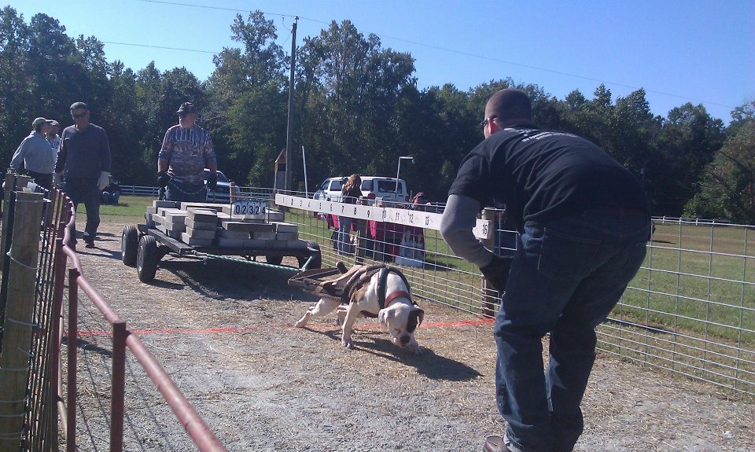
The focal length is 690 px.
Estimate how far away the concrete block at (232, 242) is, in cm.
784.8
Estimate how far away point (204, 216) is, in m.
7.727
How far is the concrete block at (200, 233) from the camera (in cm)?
765.6
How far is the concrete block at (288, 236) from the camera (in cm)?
825.8
